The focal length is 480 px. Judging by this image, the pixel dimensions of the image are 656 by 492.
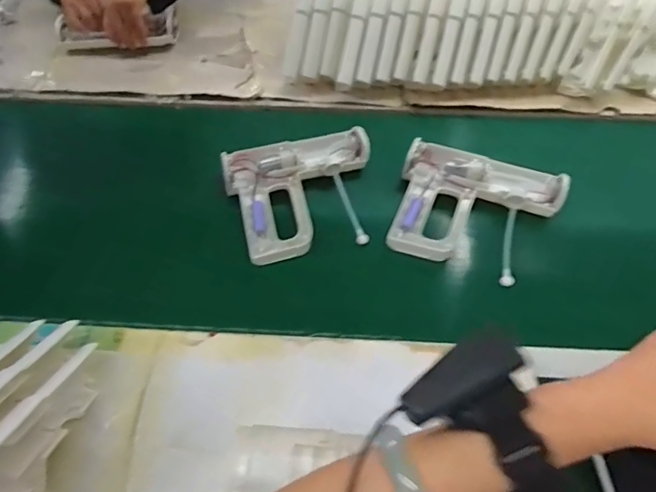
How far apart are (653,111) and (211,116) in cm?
72.2

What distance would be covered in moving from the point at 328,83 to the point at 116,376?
1.796 feet

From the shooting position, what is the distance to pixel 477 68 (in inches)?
31.31

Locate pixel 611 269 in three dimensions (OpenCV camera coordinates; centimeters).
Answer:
(38.0, 3.2, 69.2)

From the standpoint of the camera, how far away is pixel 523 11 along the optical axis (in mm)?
785

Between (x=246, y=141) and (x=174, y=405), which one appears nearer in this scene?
(x=174, y=405)

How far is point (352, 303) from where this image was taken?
0.662m

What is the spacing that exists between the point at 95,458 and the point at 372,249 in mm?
410

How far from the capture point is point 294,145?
2.356 feet

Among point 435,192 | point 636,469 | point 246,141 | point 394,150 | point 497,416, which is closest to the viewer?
point 497,416

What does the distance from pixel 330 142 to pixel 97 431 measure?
1.589 feet

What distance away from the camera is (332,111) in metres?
0.830

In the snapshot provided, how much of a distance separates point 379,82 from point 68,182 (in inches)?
24.36

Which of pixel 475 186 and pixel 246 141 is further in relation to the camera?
pixel 246 141

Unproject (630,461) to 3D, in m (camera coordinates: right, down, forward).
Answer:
(0.317, 0.227, 0.542)

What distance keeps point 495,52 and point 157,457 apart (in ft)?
2.468

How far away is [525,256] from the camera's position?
701 millimetres

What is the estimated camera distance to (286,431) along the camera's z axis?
0.484 m

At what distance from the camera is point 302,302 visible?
677 millimetres

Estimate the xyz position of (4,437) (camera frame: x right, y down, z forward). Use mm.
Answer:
(-252, 150, 357)

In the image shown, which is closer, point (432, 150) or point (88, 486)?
point (88, 486)

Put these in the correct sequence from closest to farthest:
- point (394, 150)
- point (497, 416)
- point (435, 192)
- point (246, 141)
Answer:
point (497, 416), point (435, 192), point (394, 150), point (246, 141)

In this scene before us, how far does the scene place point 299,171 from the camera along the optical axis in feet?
2.283
